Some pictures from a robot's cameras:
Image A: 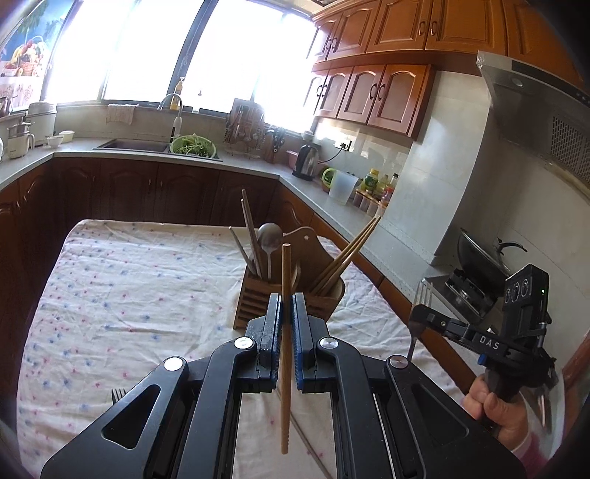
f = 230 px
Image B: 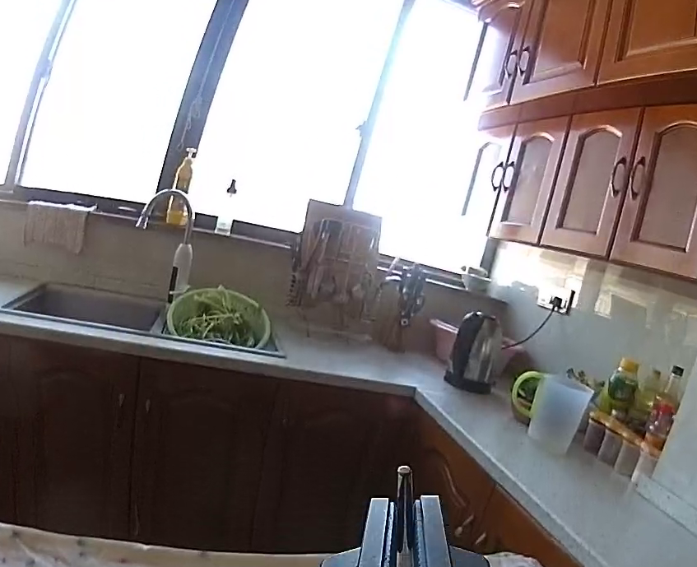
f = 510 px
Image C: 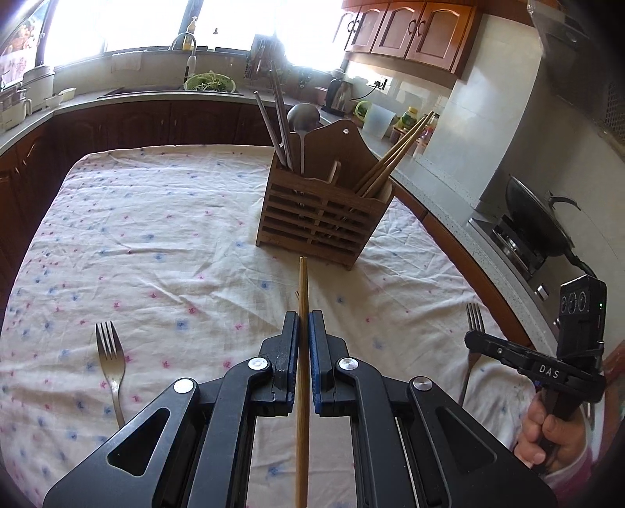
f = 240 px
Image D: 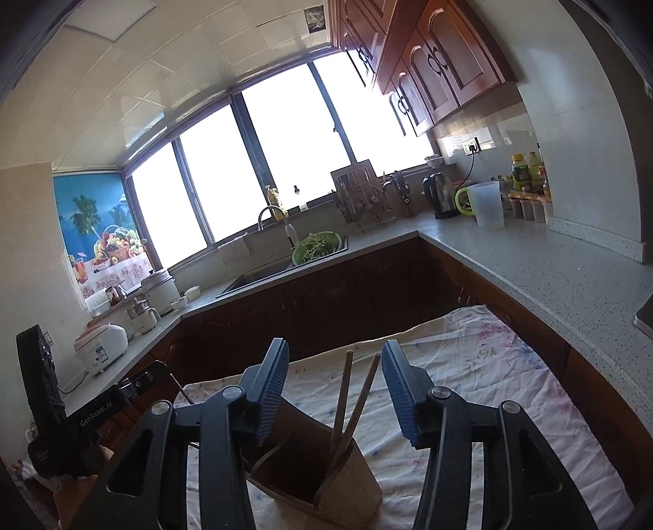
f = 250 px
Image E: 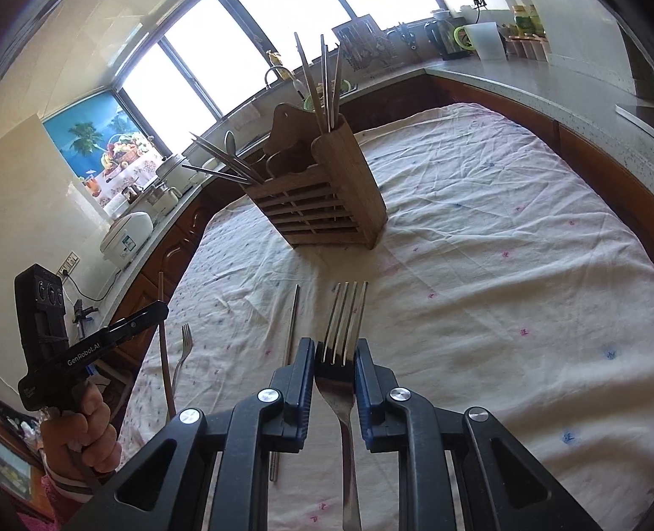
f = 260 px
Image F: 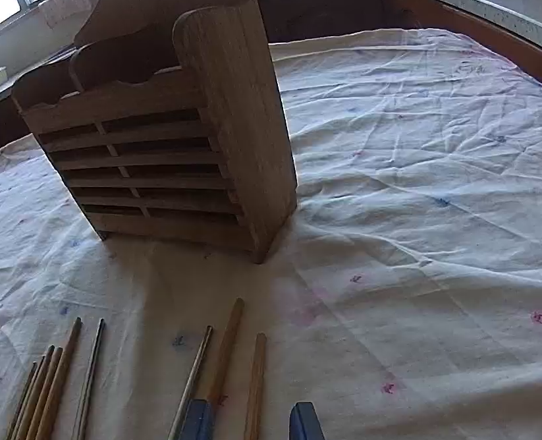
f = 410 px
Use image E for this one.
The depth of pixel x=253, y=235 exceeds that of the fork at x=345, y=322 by 15.0 inches.
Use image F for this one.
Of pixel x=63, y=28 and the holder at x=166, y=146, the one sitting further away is pixel x=63, y=28.
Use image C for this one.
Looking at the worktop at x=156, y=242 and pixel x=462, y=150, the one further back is pixel x=462, y=150.
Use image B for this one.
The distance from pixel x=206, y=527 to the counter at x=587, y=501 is 38.8 inches.
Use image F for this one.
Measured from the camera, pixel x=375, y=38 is 18.9 inches away.
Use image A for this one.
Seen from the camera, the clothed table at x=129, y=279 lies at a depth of 14.1 inches.
